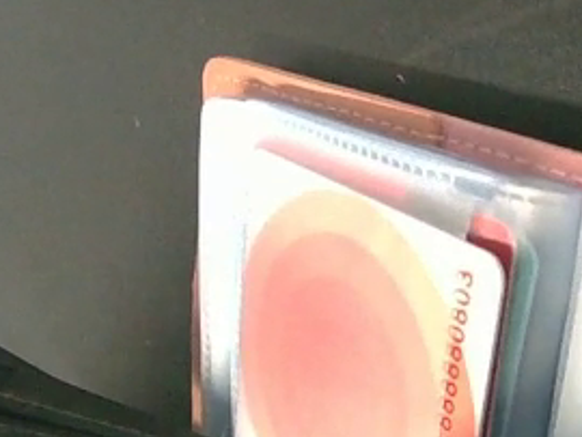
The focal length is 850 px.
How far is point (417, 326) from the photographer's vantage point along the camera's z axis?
3.89 inches

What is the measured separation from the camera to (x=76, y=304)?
0.755 feet

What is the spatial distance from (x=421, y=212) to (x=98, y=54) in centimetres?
13.5

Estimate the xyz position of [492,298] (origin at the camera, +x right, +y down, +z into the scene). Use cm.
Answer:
(2.2, 0.9, 8.8)

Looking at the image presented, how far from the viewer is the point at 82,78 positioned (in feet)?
0.72

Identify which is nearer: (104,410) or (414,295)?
(414,295)

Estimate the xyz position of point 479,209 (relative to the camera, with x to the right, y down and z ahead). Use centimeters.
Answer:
(2.1, -0.1, 9.2)

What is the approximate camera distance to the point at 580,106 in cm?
9.7

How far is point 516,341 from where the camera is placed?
0.09 m

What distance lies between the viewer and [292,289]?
12.0 centimetres

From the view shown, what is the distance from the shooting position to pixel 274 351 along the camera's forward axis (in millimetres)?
125

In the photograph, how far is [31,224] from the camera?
0.26 meters

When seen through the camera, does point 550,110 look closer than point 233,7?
Yes

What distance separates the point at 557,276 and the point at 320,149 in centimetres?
3.9

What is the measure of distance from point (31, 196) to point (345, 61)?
0.15 m

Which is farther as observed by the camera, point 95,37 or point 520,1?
point 95,37

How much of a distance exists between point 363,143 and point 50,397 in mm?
75

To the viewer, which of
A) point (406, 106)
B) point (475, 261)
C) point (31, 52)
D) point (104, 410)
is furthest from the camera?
point (31, 52)

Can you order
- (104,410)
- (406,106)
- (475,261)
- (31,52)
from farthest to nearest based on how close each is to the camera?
(31,52), (104,410), (406,106), (475,261)

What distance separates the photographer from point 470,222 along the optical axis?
0.303 ft

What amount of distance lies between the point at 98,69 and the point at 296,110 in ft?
0.34

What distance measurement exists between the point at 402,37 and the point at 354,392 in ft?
0.17

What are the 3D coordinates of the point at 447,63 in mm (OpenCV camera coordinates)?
(22, -22, 115)
